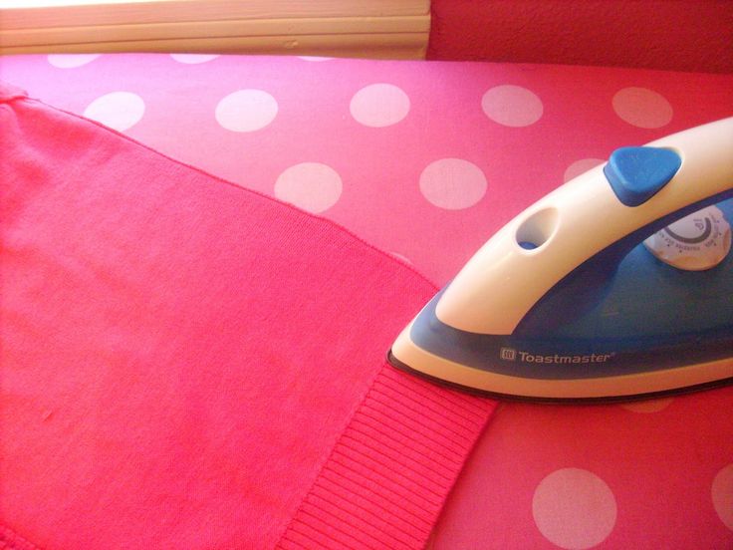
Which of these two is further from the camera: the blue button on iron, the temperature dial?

The temperature dial, I'd say.

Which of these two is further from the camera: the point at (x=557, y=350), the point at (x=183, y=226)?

The point at (x=183, y=226), I'd say.

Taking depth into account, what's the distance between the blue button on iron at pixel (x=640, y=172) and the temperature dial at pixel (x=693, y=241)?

Best guess: 8.8 centimetres.

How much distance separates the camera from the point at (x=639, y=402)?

Close to 48.3 centimetres.

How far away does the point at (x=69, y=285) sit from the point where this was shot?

Somewhere near 52.4 centimetres.

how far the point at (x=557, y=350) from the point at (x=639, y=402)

Just about 5.9 centimetres.

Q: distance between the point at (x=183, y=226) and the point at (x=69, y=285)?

It comes to 7.3 centimetres.

